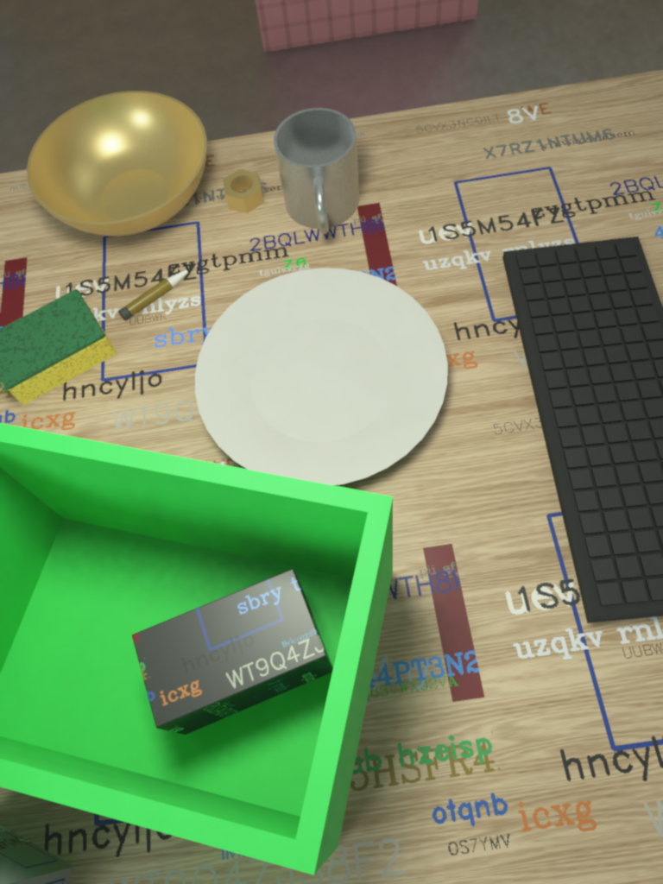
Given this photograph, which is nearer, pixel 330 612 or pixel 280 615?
pixel 280 615

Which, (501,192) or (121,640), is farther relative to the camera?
(501,192)

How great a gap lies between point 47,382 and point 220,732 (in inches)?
13.96

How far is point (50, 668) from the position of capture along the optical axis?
0.565 meters

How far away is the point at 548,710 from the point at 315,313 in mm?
401

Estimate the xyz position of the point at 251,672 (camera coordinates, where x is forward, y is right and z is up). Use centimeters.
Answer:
(47.9, -5.4, -15.4)

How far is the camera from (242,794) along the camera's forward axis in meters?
0.515

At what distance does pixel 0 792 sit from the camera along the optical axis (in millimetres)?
531

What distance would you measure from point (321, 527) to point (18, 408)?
0.364 m

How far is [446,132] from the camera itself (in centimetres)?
78.7

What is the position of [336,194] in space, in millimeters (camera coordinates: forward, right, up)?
(705, 5, 244)

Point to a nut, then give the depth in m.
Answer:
(242, 184), 0.766 m

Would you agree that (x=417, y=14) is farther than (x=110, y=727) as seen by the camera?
Yes

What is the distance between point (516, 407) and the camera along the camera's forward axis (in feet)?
2.086

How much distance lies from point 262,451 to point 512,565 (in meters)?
0.230

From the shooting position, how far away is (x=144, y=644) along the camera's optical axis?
0.493 meters

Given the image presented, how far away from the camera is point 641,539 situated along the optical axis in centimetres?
55.9

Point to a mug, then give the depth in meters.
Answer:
[320,181], 0.673 meters

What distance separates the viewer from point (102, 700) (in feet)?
1.808
